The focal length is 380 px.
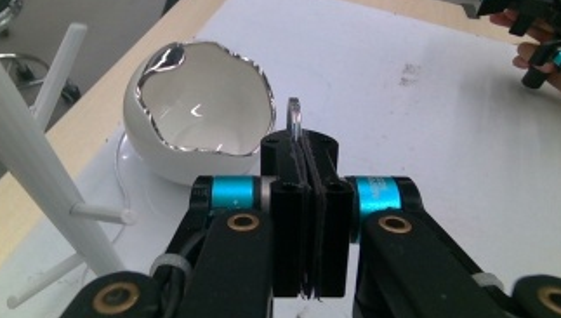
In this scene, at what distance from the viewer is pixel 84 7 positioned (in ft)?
5.063

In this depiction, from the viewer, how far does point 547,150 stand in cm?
45.2

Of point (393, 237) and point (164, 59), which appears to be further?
point (164, 59)

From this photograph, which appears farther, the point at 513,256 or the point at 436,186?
the point at 436,186

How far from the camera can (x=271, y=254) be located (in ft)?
0.210

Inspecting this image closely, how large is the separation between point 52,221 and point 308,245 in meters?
0.169

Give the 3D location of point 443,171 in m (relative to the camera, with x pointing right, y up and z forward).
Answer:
(0.175, -0.013, 0.416)

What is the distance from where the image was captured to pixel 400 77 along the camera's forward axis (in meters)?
0.503

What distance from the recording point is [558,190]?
418mm

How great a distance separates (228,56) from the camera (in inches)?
14.06

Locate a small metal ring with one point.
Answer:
[292, 115]

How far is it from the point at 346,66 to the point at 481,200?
229 mm

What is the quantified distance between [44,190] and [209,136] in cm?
22.2

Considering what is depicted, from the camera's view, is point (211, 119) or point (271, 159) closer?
point (271, 159)

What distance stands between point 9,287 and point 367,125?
0.381 metres

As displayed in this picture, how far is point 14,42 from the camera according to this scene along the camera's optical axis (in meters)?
1.364

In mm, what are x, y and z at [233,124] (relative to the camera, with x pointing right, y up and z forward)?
(-50, 37, 392)

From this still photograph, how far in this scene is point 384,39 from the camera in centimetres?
55.2
